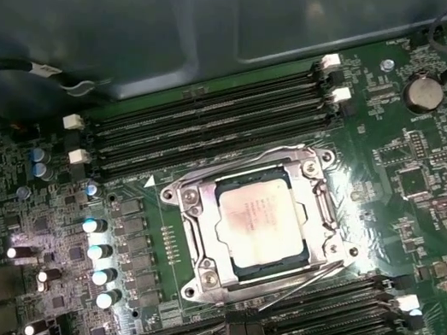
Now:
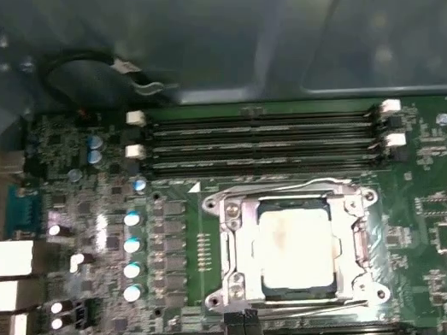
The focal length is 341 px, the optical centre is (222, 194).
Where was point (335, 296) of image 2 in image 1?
[308, 262]
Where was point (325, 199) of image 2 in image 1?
[282, 168]
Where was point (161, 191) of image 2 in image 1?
[115, 191]
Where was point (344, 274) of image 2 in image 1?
[313, 239]
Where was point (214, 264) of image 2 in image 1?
[183, 255]
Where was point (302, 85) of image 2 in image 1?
[238, 56]
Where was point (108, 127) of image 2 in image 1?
[49, 137]
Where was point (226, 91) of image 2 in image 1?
[163, 77]
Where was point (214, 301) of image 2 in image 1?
[190, 291]
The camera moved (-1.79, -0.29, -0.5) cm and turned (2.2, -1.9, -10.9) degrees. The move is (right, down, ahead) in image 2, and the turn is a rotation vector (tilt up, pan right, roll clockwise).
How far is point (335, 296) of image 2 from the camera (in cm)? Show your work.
Same point in image 1: (308, 262)
Lens distortion: small
Without the rotation = (308, 262) rotated by (-2.2, 1.9, 10.9) degrees = (305, 293)
Shift in x = 305 - 335 = -30 px
Pixels from centre = 305 - 222 = 83 px
Depth = (focal length * move right - pixels from centre * move ahead) / shift = (341 * (-1.79) - 83 * (-0.5)) / (-30) = (-610.39 - (-41.5)) / (-30) = -568.89 / (-30) = 19.0 cm
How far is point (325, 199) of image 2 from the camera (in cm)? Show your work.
Same point in image 1: (282, 168)
Lens distortion: small
Without the rotation = (282, 168) rotated by (-2.2, 1.9, 10.9) degrees = (296, 194)
Shift in x = 296 - 325 = -29 px
Pixels from centre = 296 - 222 = 74 px
Depth = (focal length * move right - pixels from centre * move ahead) / shift = (341 * (-1.79) - 74 * (-0.5)) / (-29) = (-610.39 - (-37)) / (-29) = -573.39 / (-29) = 19.8 cm
